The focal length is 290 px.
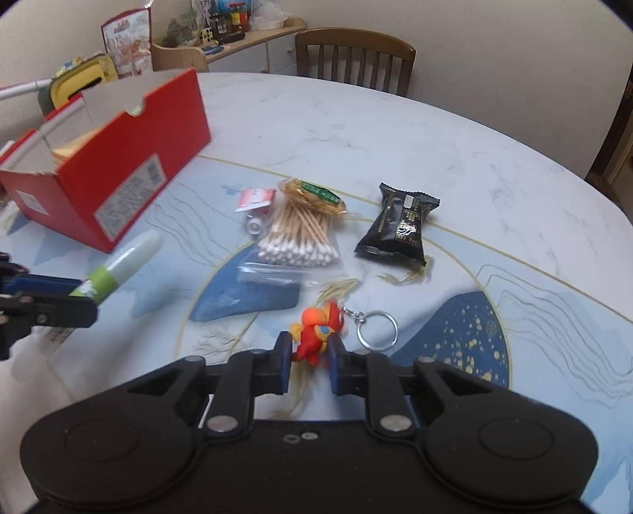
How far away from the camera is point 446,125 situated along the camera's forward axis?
38.4 cm

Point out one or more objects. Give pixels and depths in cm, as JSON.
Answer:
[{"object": "black snack packet", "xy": [400, 225], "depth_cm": 22.5}, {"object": "brown chair", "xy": [357, 41], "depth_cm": 81.8}]

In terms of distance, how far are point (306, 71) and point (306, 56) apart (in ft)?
0.228

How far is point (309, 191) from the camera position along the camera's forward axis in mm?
228

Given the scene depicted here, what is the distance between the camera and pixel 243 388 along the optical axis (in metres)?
0.073

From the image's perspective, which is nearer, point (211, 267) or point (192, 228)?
point (211, 267)

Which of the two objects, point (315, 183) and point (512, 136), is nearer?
point (315, 183)

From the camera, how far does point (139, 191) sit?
262 mm

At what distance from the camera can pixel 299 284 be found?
0.730 ft

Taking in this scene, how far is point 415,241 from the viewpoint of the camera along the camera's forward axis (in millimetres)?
221

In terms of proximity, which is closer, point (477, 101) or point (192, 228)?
point (192, 228)

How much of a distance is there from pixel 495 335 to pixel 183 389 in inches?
8.61

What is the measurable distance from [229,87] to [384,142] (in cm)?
34.8

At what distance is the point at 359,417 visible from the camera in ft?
0.547

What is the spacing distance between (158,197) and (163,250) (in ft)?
0.282

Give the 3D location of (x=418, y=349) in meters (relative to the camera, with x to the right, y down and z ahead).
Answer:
(0.075, 0.056, 0.192)

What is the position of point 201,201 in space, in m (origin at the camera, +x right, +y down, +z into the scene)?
(-0.113, -0.071, 0.284)

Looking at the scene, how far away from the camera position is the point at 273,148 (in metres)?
0.337
